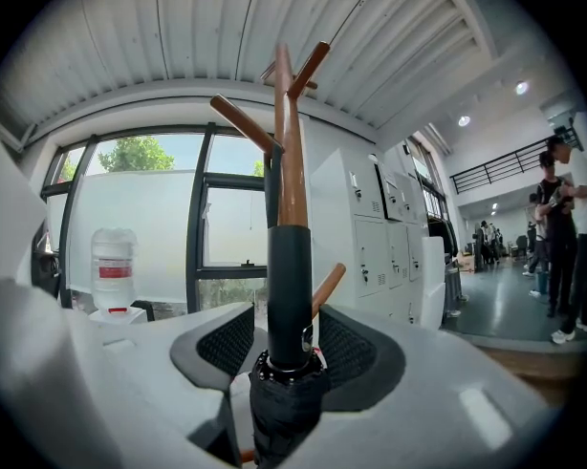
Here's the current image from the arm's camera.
<question>Measure how far the coat stand at (291, 175) and the umbrella at (289, 280) are from each other. Answer in centimeters. Digits only.</question>
<answer>9.7</answer>
<question>Measure the straight-line distance from the surface at (243, 233) to the surface at (222, 230). Answer in centimeters. Digits only.</question>
<answer>18.4</answer>
<question>camera to the surface at (174, 204) distance pls
Answer in centimeters. Digits only.</question>
<answer>104.0</answer>
<question>Which one's nearer, the coat stand at (291, 175) or the umbrella at (289, 280)?</question>
<answer>umbrella</answer>
<question>Depth of the surface at (243, 233) from the viewer in centimeters? Digits only.</question>
<answer>122.3</answer>
<question>Tell me the distance between the camera and the surface at (201, 276). Answer in centimeters. Digits only.</question>
<answer>101.1</answer>
